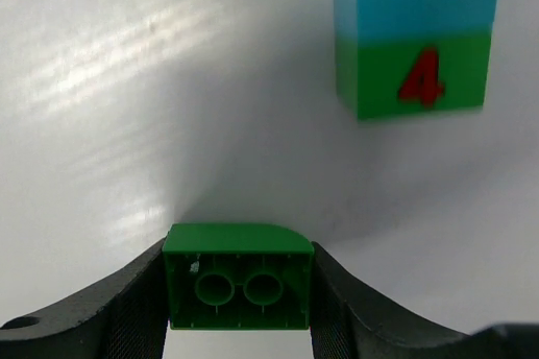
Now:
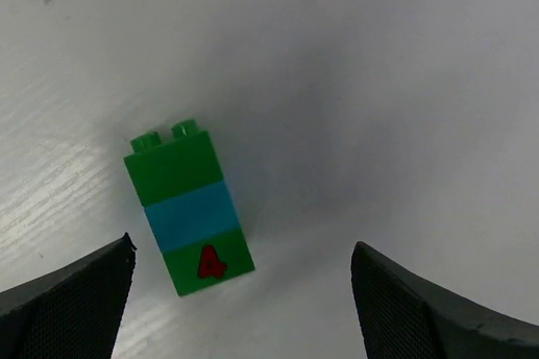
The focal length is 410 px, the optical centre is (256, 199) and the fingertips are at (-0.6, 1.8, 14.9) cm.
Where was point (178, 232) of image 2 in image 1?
[394, 12]
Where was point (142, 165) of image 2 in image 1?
out of view
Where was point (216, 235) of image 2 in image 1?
[450, 34]
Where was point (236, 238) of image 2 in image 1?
[477, 48]
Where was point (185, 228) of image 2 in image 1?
[407, 5]
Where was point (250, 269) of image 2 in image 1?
[477, 105]
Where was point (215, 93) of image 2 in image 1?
out of view
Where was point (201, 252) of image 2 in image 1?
[417, 56]
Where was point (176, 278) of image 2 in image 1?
[363, 90]
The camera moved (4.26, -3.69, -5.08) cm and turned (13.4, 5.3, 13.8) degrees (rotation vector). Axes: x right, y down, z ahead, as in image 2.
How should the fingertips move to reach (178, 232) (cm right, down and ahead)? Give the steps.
Match in image 1: (394, 12)
Lens distortion: small
Corrected for the turn = (394, 12) rotated by (-13.4, -5.3, -13.8) degrees = (312, 100)
Shift in x = 312 - 178 = 134 px
Pixels from centre = 312 - 256 = 56 px
Depth = (focal length * move right - pixels from centre * move ahead) / shift = (410 * 4.26 - 56 * (-5.08)) / 134 = (1746.6 - (-284.48)) / 134 = 2031.08 / 134 = 15.2 cm
Right of the camera = (x - centre x) * depth / focal length = (178 - 256) * 15.2 / 410 = -2.9 cm
Down from the camera = (y - centre y) * depth / focal length = (232 - 199) * 15.2 / 410 = 1.2 cm
Offset = (right, down, depth) - fingertips = (-2.9, 1.2, 15.2) - (-0.6, 1.8, 14.9) = (-2.3, -0.6, 0.3) cm
Between the fingers? maybe
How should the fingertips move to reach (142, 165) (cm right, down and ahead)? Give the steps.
Match in image 1: out of view, so can't triangulate
Estimated depth ≈ 14.4 cm
Right of the camera = (x - centre x) * depth / focal length = (142 - 256) * 14.4 / 410 = -4.0 cm
Down from the camera = (y - centre y) * depth / focal length = (165 - 199) * 14.4 / 410 = -1.2 cm
Offset = (right, down, depth) - fingertips = (-4.0, -1.2, 14.4) - (-0.6, 1.8, 14.9) = (-3.4, -3.0, -0.5) cm
Between the fingers? no
